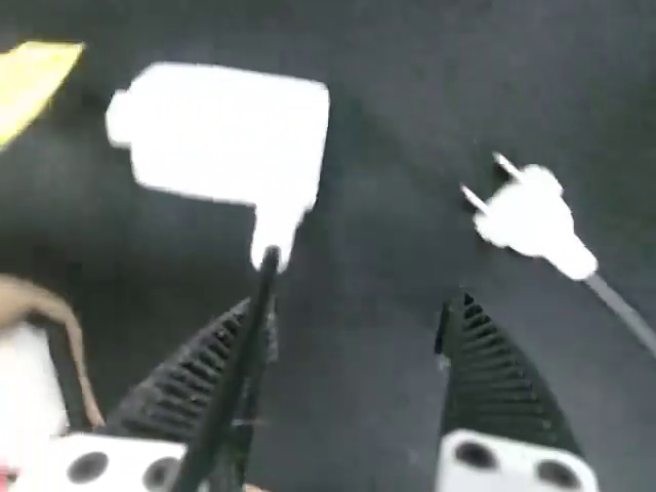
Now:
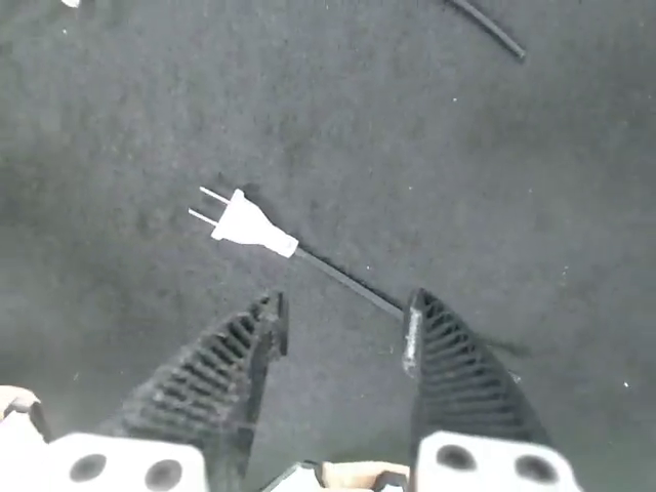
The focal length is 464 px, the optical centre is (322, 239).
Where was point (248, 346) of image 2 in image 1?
on the gripper
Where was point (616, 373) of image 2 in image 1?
out of view
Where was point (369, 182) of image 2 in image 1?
out of view
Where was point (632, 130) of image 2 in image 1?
out of view
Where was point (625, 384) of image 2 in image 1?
out of view
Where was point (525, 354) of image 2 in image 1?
out of view
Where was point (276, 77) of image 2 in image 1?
out of view
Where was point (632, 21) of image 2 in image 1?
out of view
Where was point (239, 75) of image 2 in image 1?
out of view
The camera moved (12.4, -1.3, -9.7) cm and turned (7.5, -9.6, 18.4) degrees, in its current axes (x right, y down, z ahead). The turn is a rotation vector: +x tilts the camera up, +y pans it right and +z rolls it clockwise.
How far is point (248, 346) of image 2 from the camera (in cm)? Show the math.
In image 1: it moves with the camera, so can't triangulate
Depth: about 10.5 cm
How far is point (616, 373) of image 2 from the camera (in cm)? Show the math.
In image 1: out of view, so can't triangulate
Depth: about 25.0 cm
